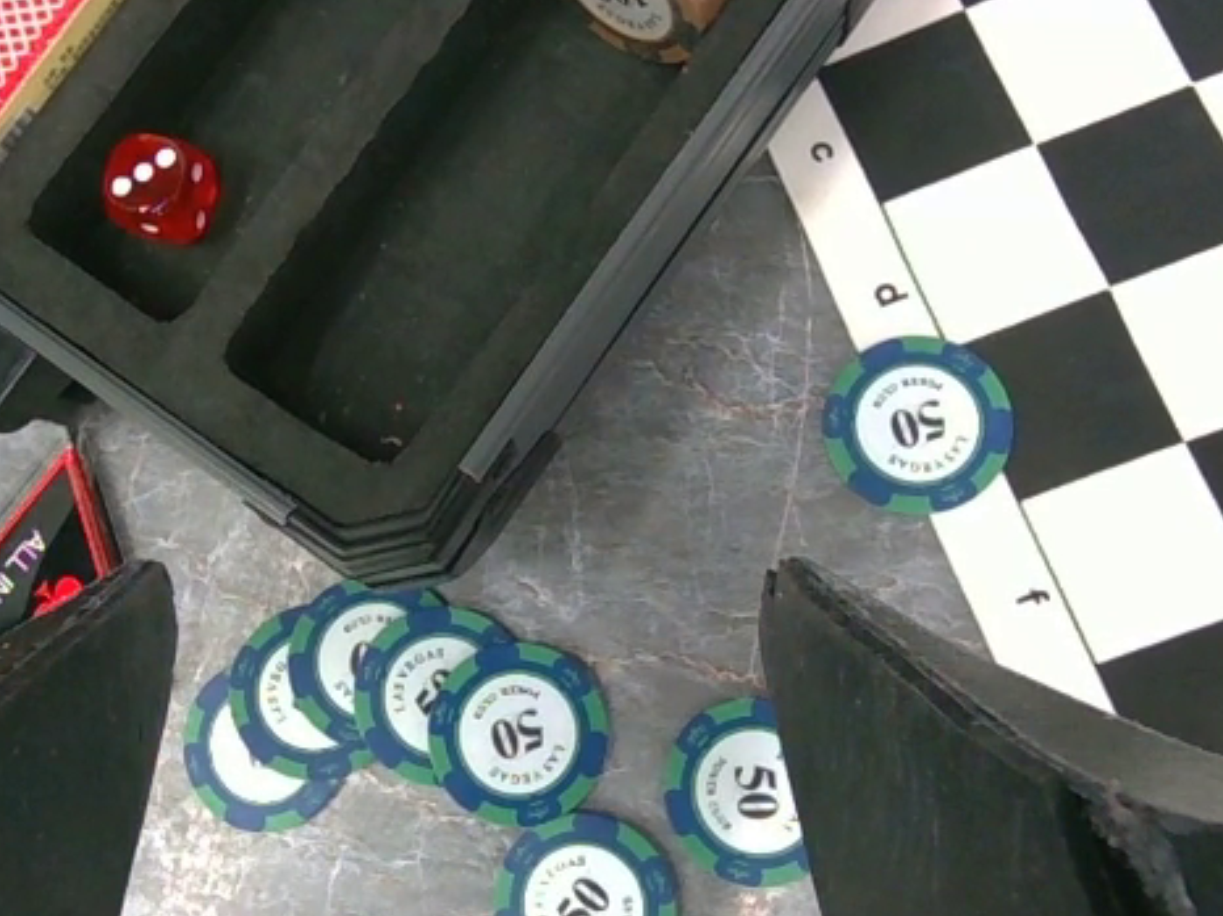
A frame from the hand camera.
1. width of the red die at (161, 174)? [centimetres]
about 2.3 cm
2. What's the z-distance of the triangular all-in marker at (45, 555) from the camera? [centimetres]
about 27.7 cm
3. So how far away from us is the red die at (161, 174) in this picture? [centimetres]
about 22.9 cm
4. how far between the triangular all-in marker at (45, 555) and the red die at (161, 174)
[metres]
about 0.103 m
